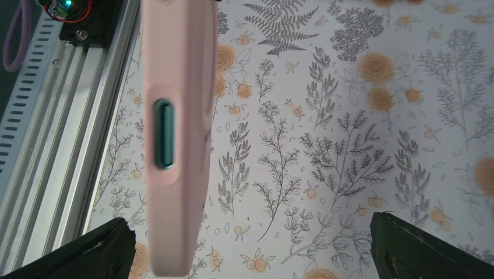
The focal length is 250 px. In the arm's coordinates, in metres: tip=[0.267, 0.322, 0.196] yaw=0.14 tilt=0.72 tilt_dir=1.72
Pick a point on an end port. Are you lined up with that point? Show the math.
End port: pixel (163, 132)
Spot straight below the gripper: (258, 219)
Gap right in the picture ≈ -0.023 m
Gap up in the picture ≈ 0.026 m
Picture right, in the arm's axes = (cos(yaw), sin(yaw)) = (cos(0.14), sin(0.14)) = (0.990, 0.140)
Picture up, in the arm's axes = (-sin(yaw), cos(yaw)) = (-0.140, 0.990)
Move = gap right × picture right + gap up × picture up = -0.023 × (0.990, 0.140) + 0.026 × (-0.140, 0.990) = (-0.026, 0.023) m
New position = tip + move = (0.267, 0.322) + (-0.026, 0.023) = (0.241, 0.345) m
Distance to move = √((-0.026)² + 0.023²) = 0.035 m
Lined up (within 0.02 m)? 0.035 ≥ 0.02, so no
